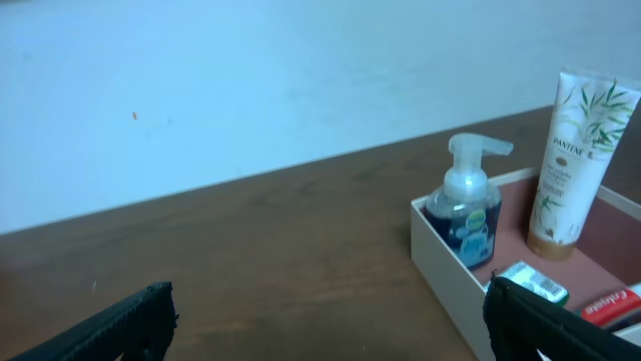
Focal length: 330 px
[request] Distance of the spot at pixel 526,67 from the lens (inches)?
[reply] The depth is 26.3 in.
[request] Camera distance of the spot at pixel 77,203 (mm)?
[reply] The camera is 615 mm from the spot at pixel 77,203.
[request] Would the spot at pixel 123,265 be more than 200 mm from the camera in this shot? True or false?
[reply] true
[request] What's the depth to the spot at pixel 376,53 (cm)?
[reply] Its depth is about 58.9 cm.
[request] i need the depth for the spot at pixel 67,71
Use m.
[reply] Maybe 0.503 m.
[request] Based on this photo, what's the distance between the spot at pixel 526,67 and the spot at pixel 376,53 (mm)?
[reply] I get 334 mm.
